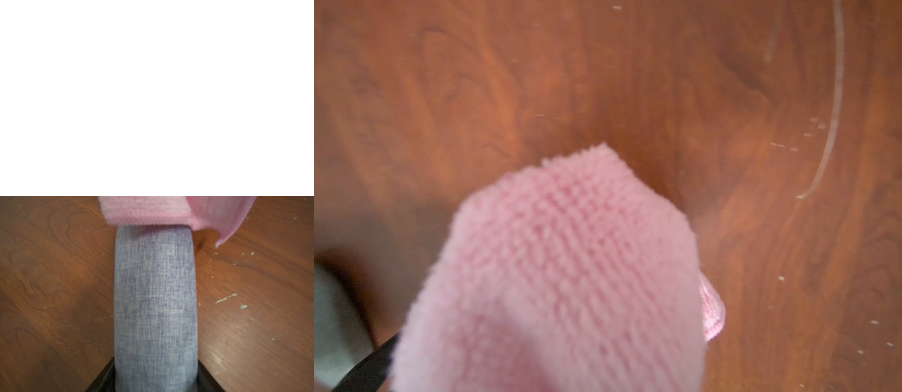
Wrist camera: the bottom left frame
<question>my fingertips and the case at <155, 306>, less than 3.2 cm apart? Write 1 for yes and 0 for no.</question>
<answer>0</answer>
